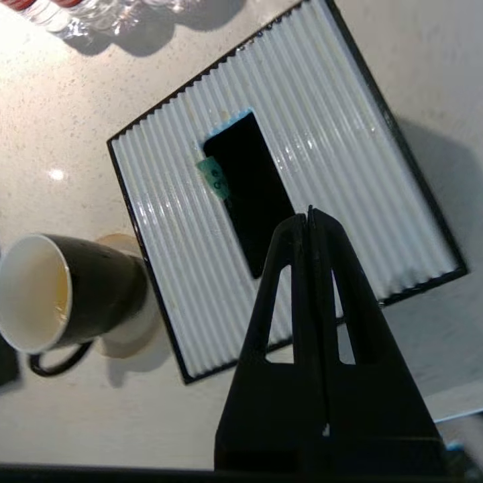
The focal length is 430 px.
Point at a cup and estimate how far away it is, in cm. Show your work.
Pixel: (70, 286)
Endpoints: (20, 239), (101, 334)
Span in the image = sqrt((101 - 20)**2 + (334 - 239)**2) = 125 px
Real span ~ 9.7 cm
Depth = focal length * real span / span in the image = 430 * 9.7 / 125 = 33.4 cm
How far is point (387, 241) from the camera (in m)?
0.17
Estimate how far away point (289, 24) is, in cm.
18.8
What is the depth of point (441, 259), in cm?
15.8
